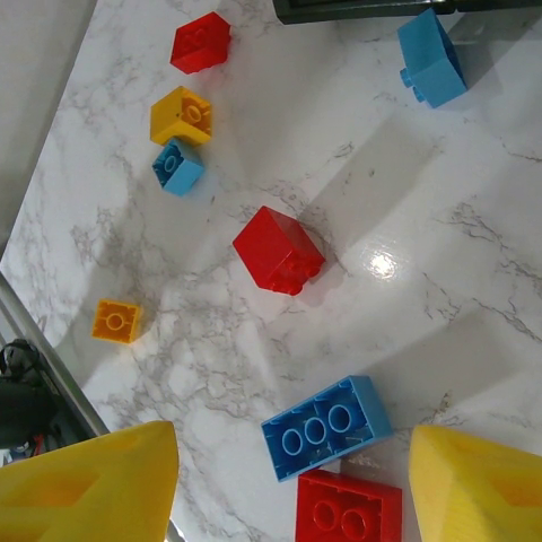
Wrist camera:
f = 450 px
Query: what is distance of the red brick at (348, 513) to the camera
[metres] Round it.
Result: Roughly 0.20 metres.
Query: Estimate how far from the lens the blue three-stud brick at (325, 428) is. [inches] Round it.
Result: I'd estimate 9 inches.
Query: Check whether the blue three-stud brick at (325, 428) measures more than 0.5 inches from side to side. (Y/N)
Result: Y
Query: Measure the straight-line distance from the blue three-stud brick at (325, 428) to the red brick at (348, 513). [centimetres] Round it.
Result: Straight line: 4 centimetres.
